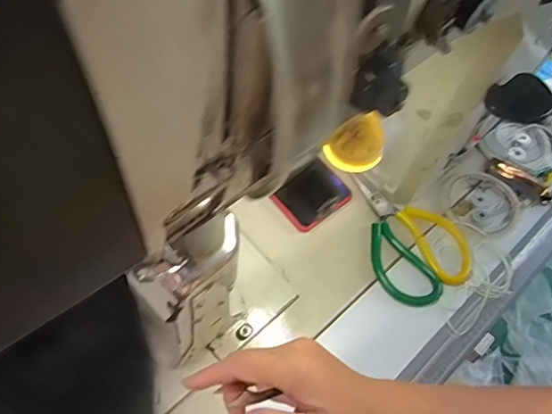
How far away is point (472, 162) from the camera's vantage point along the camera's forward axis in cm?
61.3

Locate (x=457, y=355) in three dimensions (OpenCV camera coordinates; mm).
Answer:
(186, 152, 503)

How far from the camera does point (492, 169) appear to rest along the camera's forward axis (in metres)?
0.601

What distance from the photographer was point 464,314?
51.2 centimetres

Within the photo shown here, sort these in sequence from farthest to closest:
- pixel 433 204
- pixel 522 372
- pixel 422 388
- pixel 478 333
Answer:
pixel 522 372
pixel 433 204
pixel 478 333
pixel 422 388

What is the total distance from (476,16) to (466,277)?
0.372 meters

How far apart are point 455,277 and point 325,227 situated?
148 mm

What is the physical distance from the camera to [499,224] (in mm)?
567

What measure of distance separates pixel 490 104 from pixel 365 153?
17.6 centimetres

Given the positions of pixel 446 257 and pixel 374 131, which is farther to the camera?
pixel 446 257

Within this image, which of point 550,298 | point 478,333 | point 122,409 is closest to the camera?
point 122,409

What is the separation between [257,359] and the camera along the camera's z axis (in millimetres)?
331

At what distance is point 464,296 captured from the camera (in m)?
0.518

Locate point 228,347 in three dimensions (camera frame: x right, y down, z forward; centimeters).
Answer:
(-4.3, 13.1, 47.3)

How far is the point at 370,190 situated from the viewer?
57.6 centimetres

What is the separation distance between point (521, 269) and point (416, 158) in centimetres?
17.2

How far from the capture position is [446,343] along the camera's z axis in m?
0.499

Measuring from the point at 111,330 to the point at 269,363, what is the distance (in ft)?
0.598

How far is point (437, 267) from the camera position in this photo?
52.9 cm

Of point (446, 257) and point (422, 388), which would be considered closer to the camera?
point (422, 388)

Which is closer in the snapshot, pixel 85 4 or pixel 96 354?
pixel 85 4

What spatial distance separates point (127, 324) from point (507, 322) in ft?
3.724

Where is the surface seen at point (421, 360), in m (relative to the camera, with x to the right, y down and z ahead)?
(0.144, 0.153, 0.490)
